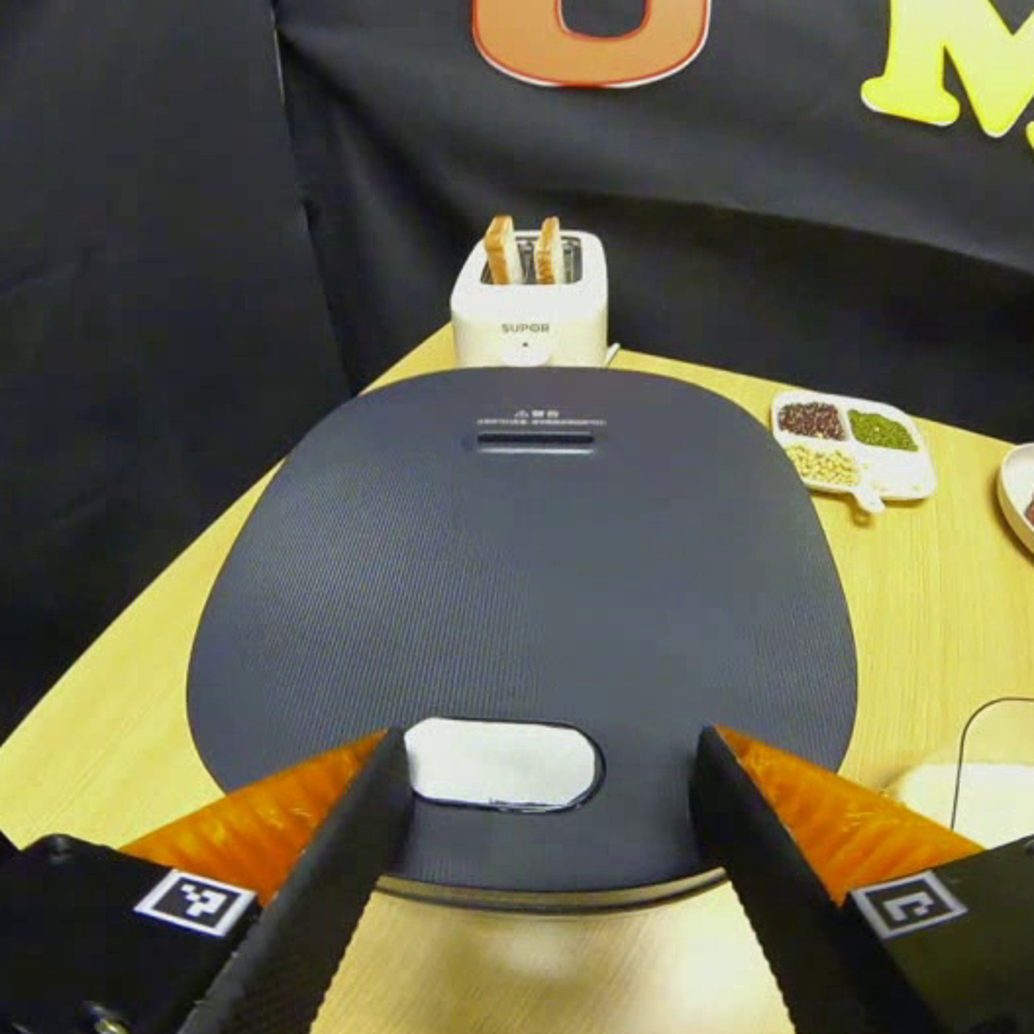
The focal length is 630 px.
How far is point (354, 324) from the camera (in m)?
0.827
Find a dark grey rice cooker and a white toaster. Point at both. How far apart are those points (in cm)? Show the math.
Dark grey rice cooker: at (522, 579), depth: about 19.2 cm
White toaster: at (530, 295), depth: about 41.4 cm
Gap in the image plane: about 18.5 cm
Depth gap = 41.4 - 19.2 = 22.2 cm
Straight-line distance = sqrt(gap in the image plane^2 + depth gap^2) = sqrt(18.5^2 + 22.2^2) = 28.9 cm
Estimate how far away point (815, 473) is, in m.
0.466
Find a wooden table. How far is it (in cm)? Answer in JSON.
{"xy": [987, 620], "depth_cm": 34.9}
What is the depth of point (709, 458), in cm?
23.2
